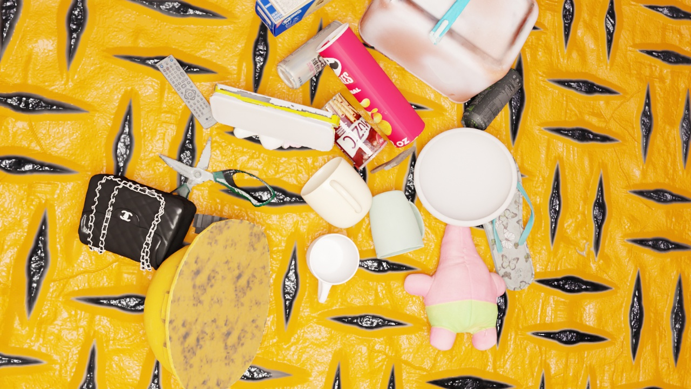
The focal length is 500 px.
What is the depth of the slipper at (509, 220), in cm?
92.3
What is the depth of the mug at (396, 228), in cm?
87.0
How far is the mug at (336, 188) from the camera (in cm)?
82.5
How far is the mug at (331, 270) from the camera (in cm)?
82.7
